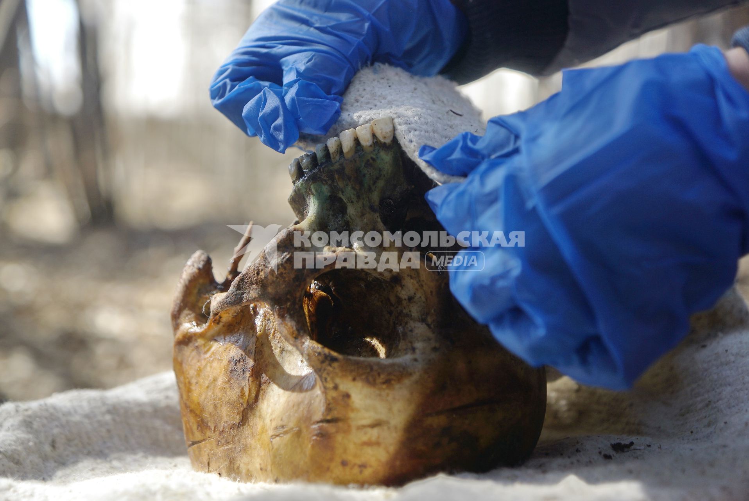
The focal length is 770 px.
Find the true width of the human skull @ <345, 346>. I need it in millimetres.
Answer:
145 millimetres
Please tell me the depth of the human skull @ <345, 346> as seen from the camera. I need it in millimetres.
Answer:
310 millimetres
